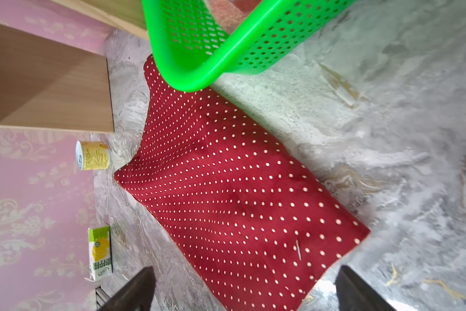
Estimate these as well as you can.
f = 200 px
(1) Before grasping, in my camera's picture, do I need to go up or down to point straight at the basket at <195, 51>?
Solution: up
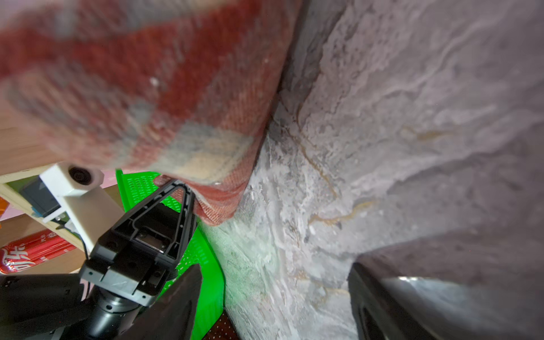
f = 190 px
(2) Before grasping, in my camera's picture, do I need to go up or down to point straight at the dotted cloth at <223, 325>?
Solution: down
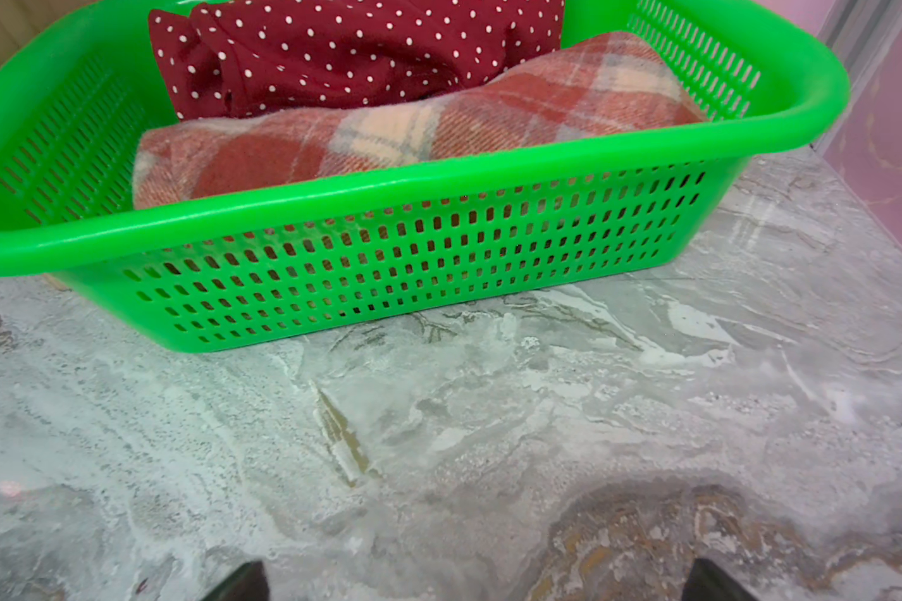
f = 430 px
(3) Before grasping, in my camera's picture, do I need to go up or down to point straight at the cloth at <344, 43>?
Solution: up
